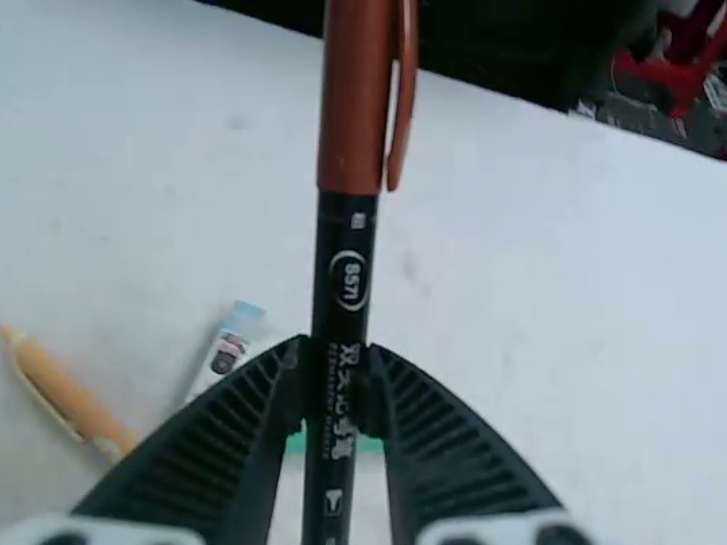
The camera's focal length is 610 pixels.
**Tell me which of the spot at [576, 263] and the spot at [222, 429] is more distant from the lens. Answer in a sentence.**
I think the spot at [576, 263].

**How far back from the lens is the marker located at [348, 205]? Tell me briefly.**
Maybe 11.6 centimeters.

**From where this photo was taken, how far away is the spot at [113, 12]? Answer in a sentence.**
Its depth is about 41.1 centimeters.

**How far off is the spot at [10, 228] from whoever took this picture? Answer in a sentence.**
That's 29.5 centimeters.

**Is the spot at [331, 218] less than 20 centimeters out from the lens? Write 1 for yes and 0 for no.**
1

**From where the camera is, is the spot at [331, 295] the more distant one compared to the spot at [580, 195]? Write 1 for yes and 0 for no.**
0

